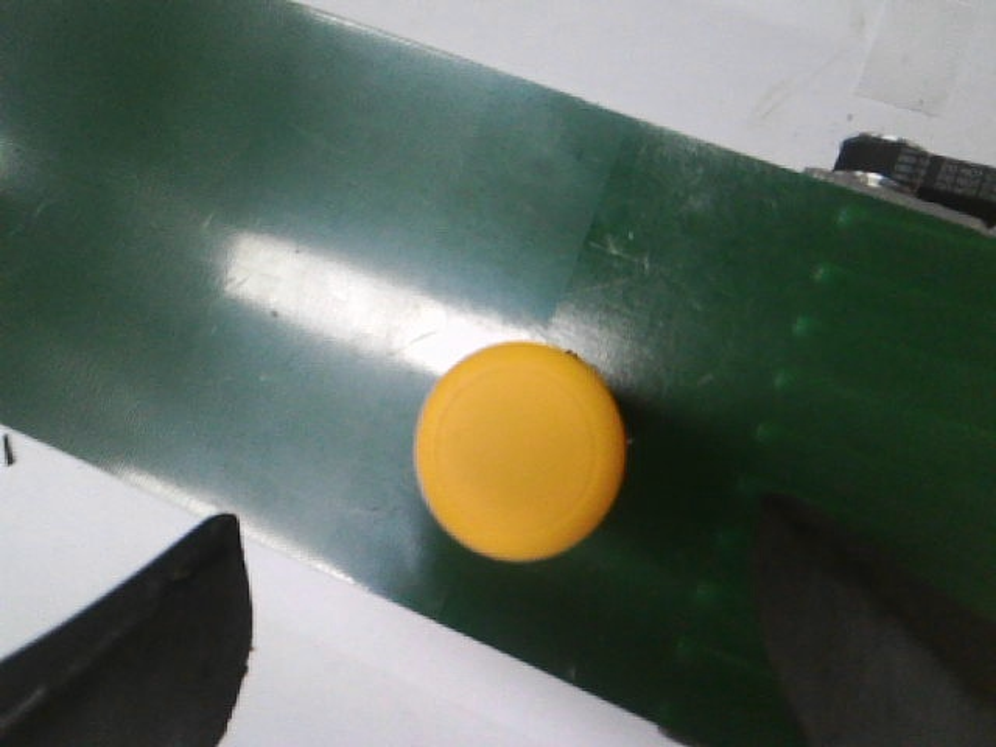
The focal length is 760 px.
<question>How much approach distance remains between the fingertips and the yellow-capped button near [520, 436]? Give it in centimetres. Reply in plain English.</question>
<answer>Moving straight along its axis, the tool tip reaches the level of the yellow-capped button near [520, 436] after 2.9 centimetres.</answer>
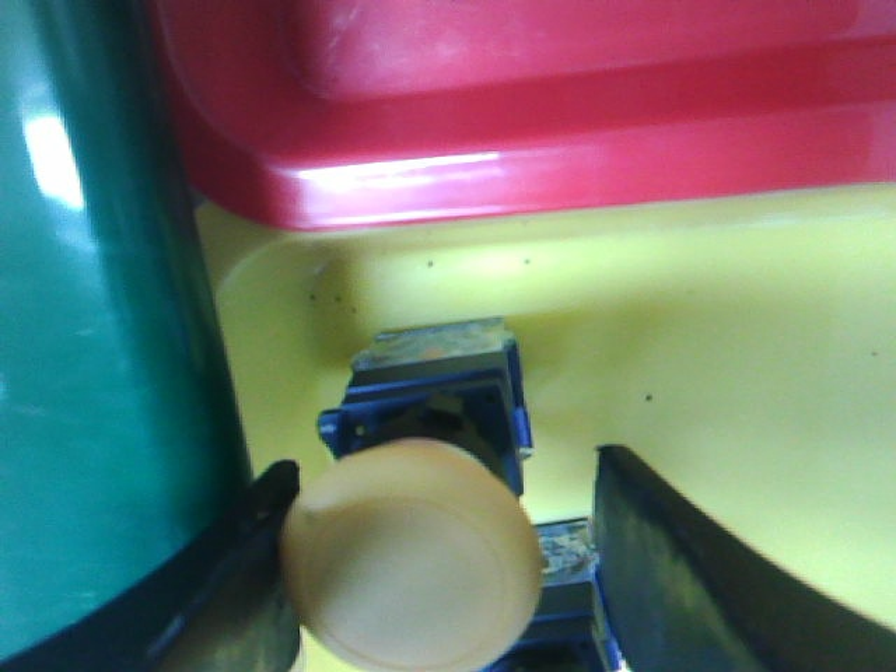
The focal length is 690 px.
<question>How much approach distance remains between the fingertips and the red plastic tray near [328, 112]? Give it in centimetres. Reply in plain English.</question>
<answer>Moving straight along its axis, the tool tip reaches the level of the red plastic tray near [328, 112] after 5.5 centimetres.</answer>
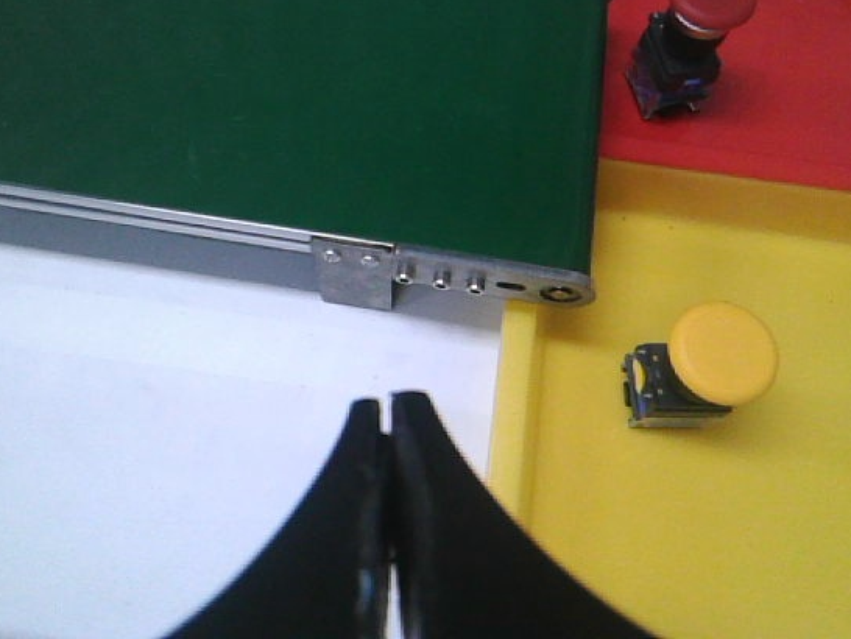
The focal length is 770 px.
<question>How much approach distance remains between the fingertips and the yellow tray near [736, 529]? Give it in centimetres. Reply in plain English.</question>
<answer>Moving straight along its axis, the tool tip reaches the level of the yellow tray near [736, 529] after 16.5 centimetres.</answer>
